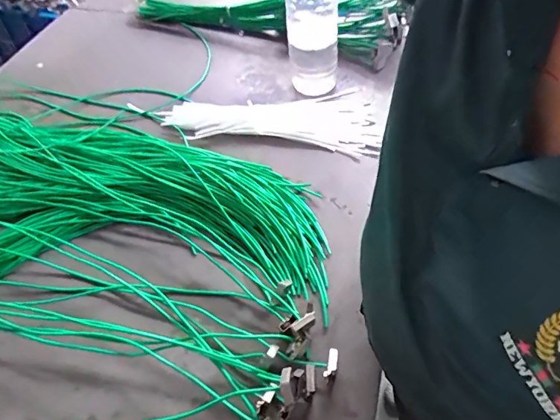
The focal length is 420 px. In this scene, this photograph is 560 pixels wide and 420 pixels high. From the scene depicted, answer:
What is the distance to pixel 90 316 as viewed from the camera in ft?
2.067

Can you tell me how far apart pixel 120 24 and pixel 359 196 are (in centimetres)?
96.3

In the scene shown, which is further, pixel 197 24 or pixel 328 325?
pixel 197 24

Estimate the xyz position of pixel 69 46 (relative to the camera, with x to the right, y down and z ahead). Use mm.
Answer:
(-562, -439, 1171)

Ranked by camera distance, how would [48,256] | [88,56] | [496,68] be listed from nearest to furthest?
[496,68] → [48,256] → [88,56]

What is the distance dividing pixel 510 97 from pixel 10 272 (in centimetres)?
74.7

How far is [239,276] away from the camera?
0.632 m

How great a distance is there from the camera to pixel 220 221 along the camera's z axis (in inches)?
26.98

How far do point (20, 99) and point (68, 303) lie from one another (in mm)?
574

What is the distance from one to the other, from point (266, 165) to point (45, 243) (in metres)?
0.376

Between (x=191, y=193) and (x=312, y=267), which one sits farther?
(x=191, y=193)

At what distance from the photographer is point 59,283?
0.674 metres

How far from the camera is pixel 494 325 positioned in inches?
8.81

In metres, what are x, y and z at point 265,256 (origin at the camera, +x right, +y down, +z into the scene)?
(-0.022, 0.072, 0.652)

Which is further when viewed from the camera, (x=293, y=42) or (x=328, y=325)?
(x=293, y=42)

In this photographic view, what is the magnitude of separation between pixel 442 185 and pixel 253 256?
422mm

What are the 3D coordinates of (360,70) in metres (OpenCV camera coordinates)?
(0.179, -0.309, 0.912)

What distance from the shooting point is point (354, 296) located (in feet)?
1.978

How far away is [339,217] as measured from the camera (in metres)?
0.691

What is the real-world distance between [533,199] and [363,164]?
1.865ft

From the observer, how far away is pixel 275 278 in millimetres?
631

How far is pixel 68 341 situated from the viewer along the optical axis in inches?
22.86

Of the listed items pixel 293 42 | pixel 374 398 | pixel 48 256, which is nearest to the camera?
pixel 374 398
